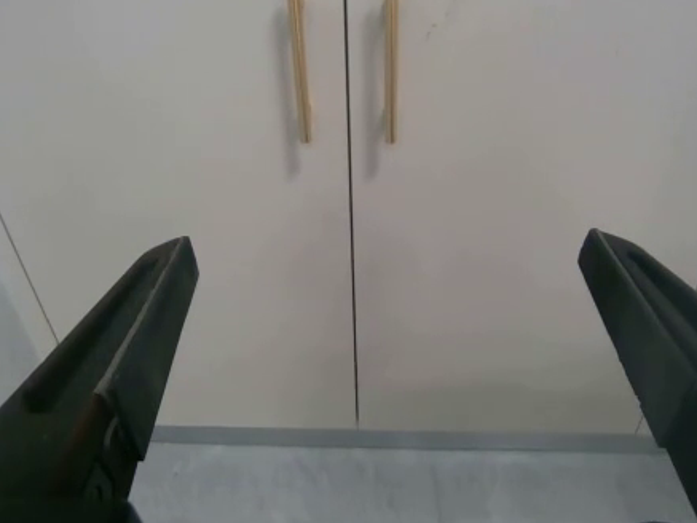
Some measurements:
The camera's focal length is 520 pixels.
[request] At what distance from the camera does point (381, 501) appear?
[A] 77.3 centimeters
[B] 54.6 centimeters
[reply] A
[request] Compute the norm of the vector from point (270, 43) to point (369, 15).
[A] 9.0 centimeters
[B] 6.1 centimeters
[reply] A
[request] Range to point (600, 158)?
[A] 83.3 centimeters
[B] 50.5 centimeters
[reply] B
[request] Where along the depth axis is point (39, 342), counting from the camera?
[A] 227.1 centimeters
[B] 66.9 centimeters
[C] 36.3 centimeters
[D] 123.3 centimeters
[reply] B
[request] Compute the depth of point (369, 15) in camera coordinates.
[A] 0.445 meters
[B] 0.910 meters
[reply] A
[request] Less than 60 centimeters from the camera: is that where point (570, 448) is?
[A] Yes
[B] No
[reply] B
